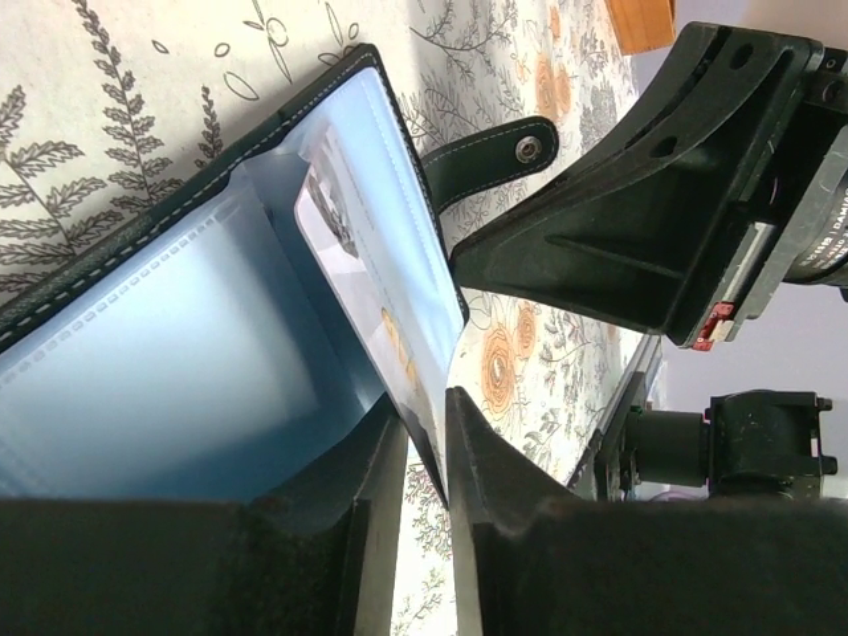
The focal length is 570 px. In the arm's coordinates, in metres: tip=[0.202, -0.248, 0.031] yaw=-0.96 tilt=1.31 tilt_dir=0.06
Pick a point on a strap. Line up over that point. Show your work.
Strap: at (505, 153)
Spot straight below the gripper: (350, 393)
Error right in the image ≈ 0.052 m
Error up in the image ≈ 0.083 m
Image right, in the arm's axes = (cos(yaw), sin(yaw)) = (cos(-0.96), sin(-0.96)) = (0.574, -0.819)
Image up, in the arm's axes = (-sin(yaw), cos(yaw)) = (0.819, 0.574)
Move = error right × image right + error up × image up = 0.052 × (0.574, -0.819) + 0.083 × (0.819, 0.574) = (0.098, 0.005) m
Goal = tip + move = (0.202, -0.248) + (0.098, 0.005) = (0.300, -0.243) m
Length of the move = √(0.098² + 0.005²) = 0.098 m
Lined up to begin with (within 0.02 m)? 0.098 ≥ 0.02, so no
